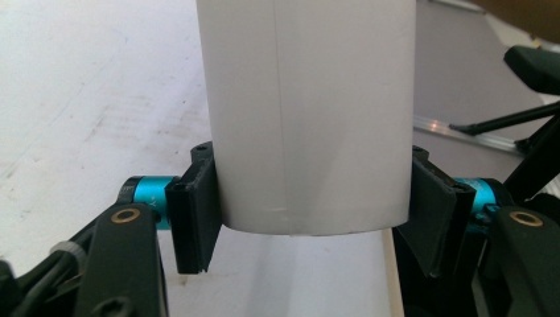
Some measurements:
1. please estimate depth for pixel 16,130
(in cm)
24.6 centimetres, roughly.
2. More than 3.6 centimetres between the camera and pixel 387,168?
yes
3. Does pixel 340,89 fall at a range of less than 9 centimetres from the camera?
yes
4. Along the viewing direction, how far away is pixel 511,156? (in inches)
Roughly 43.0 inches.
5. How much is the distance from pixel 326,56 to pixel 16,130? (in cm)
~29.8 centimetres
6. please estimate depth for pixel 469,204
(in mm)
It's 71 millimetres away.
